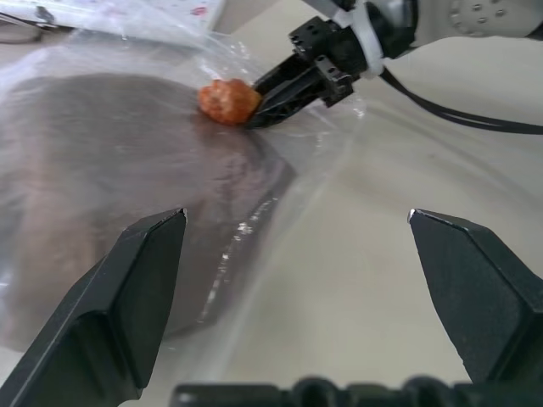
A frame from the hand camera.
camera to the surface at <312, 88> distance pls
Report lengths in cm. It's about 24.2 centimetres away.
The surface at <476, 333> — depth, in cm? Roughly 7.0 centimetres from the viewpoint.
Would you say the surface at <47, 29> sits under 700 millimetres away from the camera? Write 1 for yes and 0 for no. 1
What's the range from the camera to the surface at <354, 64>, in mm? 235 millimetres from the camera.
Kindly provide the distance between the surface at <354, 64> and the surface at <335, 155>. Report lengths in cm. My estimate is 6.8 centimetres.
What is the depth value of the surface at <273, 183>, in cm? About 23.3 centimetres.
